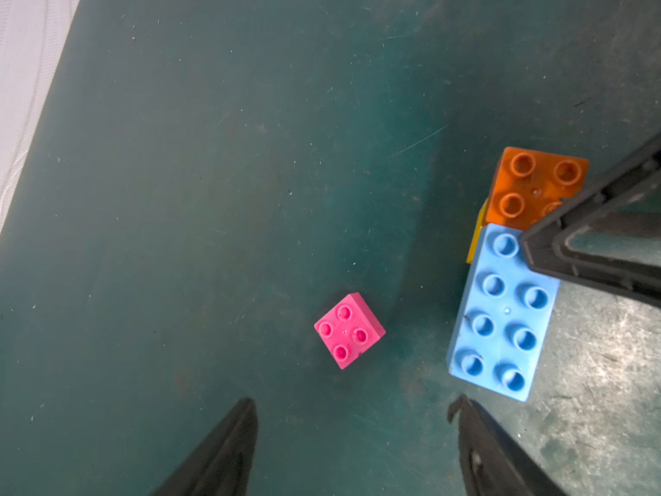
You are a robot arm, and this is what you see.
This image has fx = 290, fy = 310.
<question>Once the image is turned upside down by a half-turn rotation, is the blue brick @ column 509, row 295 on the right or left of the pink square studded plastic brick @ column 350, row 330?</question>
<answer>Left</answer>
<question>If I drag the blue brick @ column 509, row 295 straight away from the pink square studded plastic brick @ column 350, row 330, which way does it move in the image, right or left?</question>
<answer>Right</answer>
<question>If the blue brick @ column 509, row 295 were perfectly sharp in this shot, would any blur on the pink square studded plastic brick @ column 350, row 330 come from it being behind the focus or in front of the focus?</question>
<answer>Behind the focus</answer>
